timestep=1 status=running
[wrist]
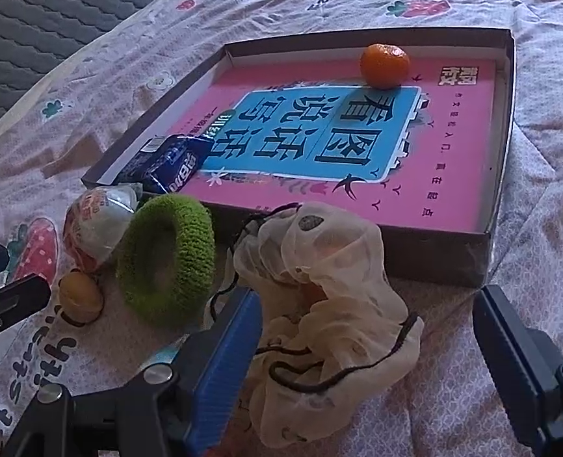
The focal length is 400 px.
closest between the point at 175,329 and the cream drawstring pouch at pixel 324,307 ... the cream drawstring pouch at pixel 324,307
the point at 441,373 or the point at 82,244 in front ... the point at 441,373
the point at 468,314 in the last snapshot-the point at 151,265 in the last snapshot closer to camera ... the point at 468,314 in the last snapshot
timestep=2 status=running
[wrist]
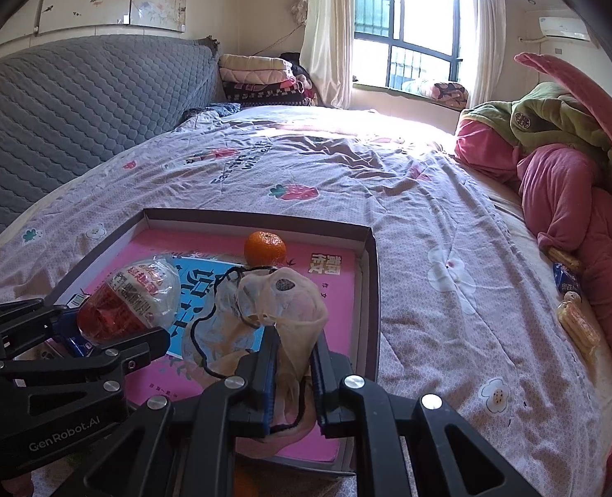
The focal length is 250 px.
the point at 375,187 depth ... 42.1 centimetres
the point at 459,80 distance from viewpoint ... 233.6 centimetres
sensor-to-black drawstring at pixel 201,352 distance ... 11.4 centimetres
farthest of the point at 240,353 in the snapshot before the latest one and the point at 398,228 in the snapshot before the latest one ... the point at 398,228 in the snapshot before the latest one
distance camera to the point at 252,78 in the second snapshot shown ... 149.1 centimetres
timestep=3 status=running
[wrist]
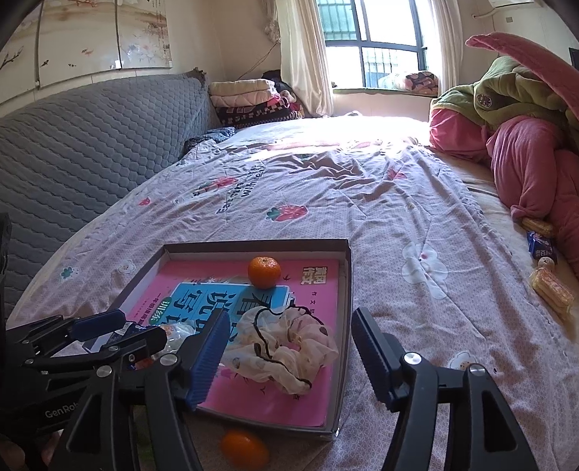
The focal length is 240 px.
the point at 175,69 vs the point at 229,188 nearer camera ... the point at 229,188
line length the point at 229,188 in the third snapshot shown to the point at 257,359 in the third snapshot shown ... 48.6 centimetres
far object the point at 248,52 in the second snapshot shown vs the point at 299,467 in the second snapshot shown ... the point at 248,52 in the second snapshot shown
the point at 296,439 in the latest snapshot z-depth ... 13.3 centimetres
